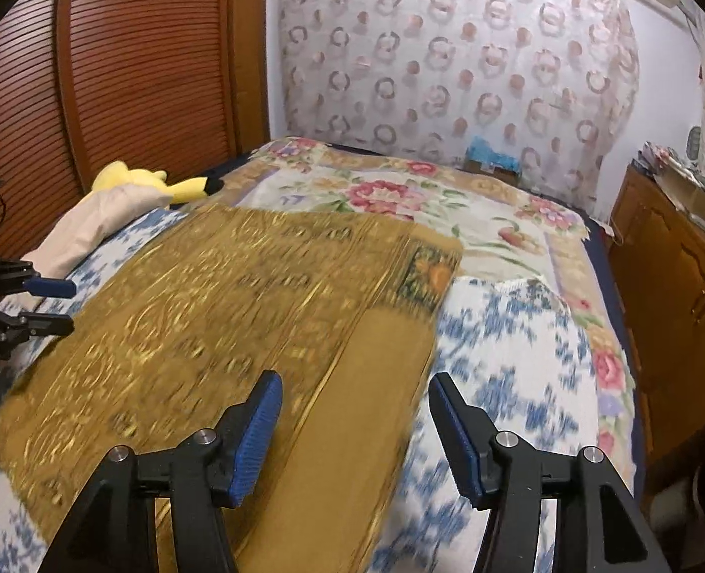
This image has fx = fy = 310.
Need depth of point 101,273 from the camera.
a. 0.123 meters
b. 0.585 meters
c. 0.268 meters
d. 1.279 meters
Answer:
c. 0.268 meters
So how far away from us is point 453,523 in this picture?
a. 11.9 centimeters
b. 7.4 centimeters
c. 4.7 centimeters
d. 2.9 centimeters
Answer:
a. 11.9 centimeters
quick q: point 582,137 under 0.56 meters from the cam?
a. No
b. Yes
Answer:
a. No
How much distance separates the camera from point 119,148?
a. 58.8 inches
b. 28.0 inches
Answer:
b. 28.0 inches
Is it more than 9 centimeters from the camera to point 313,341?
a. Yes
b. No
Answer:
a. Yes
